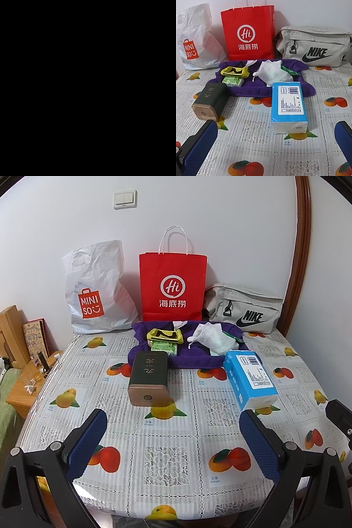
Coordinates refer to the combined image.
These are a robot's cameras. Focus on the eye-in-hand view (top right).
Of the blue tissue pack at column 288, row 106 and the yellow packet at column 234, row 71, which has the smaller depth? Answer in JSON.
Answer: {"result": "blue tissue pack"}
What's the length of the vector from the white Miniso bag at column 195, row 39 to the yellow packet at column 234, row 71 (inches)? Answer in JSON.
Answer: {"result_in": 9.7}
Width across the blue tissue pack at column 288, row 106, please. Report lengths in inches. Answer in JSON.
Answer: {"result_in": 3.4}
